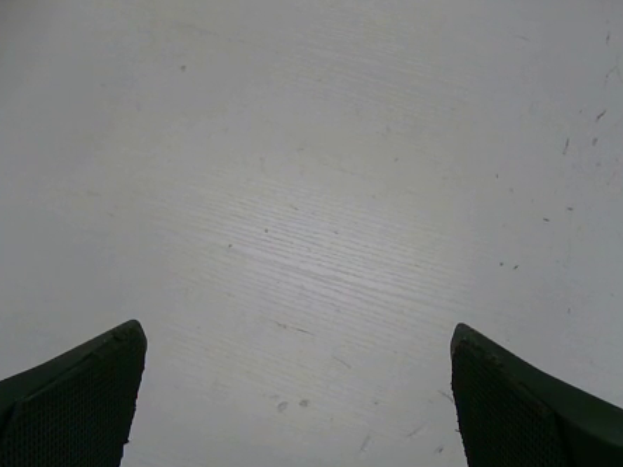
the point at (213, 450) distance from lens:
14.6in
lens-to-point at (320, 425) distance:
14.7in
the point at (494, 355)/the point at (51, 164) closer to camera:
the point at (494, 355)
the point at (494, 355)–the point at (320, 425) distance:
11.1in
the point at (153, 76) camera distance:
18.8in
